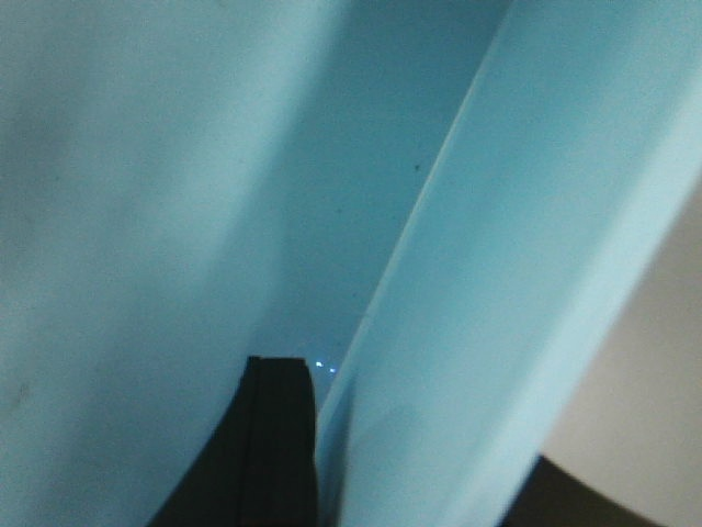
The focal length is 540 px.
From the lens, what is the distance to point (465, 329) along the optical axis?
0.084 meters

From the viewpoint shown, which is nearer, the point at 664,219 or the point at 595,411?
the point at 664,219

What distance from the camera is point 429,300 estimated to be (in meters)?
0.114

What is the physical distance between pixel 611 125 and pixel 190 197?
123 mm

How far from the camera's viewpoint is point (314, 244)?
0.536 ft

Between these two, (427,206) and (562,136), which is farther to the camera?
(427,206)

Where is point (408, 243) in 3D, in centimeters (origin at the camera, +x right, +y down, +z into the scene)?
(1.7, -0.1, 15.5)

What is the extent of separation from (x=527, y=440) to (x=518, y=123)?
0.065m

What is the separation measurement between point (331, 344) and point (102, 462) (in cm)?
8.6

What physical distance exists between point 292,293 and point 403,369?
66 millimetres

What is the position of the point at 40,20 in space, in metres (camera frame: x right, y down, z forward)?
(-0.089, -0.065, 0.157)

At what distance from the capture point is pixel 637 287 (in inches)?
6.35

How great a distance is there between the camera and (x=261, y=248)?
16.3 centimetres

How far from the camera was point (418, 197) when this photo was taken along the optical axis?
6.37 inches

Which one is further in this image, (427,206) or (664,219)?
(427,206)

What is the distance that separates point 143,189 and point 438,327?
10.6 cm

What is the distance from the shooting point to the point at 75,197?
0.544ft

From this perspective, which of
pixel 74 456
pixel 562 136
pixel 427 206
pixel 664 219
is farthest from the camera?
pixel 74 456

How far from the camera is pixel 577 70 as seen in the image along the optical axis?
3.56 inches

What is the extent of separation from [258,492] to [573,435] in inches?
4.91

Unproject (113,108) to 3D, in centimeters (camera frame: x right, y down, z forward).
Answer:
(-8.0, -4.7, 18.6)

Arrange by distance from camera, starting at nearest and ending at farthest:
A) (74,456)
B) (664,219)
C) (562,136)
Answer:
(664,219), (562,136), (74,456)

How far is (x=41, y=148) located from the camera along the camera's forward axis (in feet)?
0.553
